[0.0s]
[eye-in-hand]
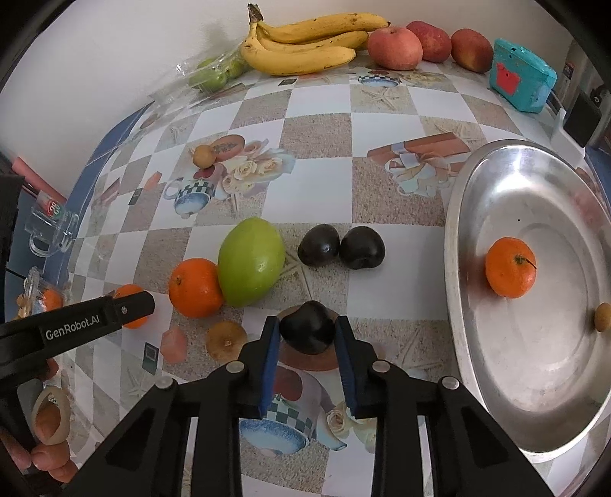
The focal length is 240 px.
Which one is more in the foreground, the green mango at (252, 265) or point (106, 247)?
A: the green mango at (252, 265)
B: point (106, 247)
A: the green mango at (252, 265)
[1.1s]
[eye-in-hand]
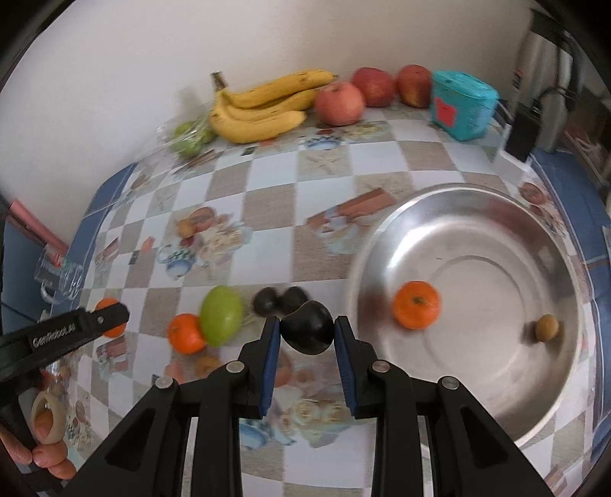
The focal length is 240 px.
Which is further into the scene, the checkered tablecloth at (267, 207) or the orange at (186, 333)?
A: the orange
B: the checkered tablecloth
B: the checkered tablecloth
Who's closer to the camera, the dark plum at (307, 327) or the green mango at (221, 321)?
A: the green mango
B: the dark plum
B: the dark plum
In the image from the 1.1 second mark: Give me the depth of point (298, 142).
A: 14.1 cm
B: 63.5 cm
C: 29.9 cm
C: 29.9 cm
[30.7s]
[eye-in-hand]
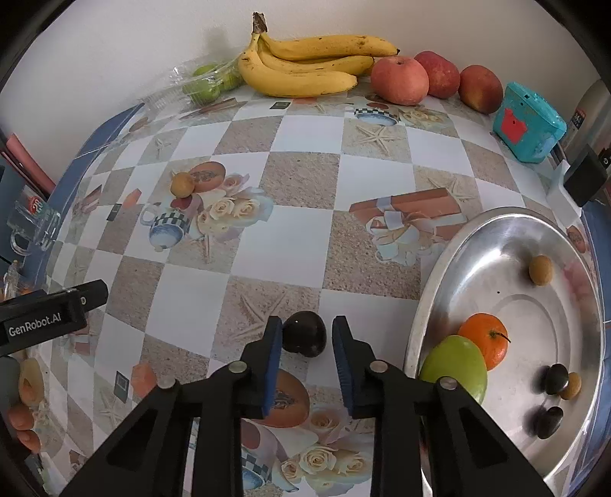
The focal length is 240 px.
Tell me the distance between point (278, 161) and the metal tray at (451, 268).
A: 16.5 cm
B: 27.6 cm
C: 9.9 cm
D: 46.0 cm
A: 16.5 cm
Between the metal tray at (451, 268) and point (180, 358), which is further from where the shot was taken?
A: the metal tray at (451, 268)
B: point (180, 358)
B: point (180, 358)
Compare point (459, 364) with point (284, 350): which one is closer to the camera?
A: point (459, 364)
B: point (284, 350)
A: point (459, 364)
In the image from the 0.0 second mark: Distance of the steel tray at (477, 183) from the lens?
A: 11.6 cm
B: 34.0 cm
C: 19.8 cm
A: 11.6 cm
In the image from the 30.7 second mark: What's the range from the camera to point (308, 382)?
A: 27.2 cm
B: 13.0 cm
B: 13.0 cm
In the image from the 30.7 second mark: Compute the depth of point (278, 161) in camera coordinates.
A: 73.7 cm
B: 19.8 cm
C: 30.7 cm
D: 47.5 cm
B: 19.8 cm
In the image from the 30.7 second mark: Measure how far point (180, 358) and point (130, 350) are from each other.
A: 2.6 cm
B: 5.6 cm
B: 5.6 cm
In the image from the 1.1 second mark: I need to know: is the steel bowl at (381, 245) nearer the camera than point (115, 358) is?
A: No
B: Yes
B: Yes
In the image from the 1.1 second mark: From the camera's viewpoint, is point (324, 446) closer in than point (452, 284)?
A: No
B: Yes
B: Yes
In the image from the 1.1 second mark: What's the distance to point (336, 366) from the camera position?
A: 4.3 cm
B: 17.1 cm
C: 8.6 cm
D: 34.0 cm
B: 17.1 cm
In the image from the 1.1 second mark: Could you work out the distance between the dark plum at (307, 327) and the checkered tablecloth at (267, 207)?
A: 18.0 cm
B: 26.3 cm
A: 18.0 cm
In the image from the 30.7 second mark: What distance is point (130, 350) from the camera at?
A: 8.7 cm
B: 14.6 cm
B: 14.6 cm
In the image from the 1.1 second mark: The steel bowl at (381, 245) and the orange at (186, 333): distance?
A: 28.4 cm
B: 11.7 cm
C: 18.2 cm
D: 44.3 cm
C: 18.2 cm
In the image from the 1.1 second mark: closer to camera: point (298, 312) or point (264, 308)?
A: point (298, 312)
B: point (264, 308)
A: point (298, 312)
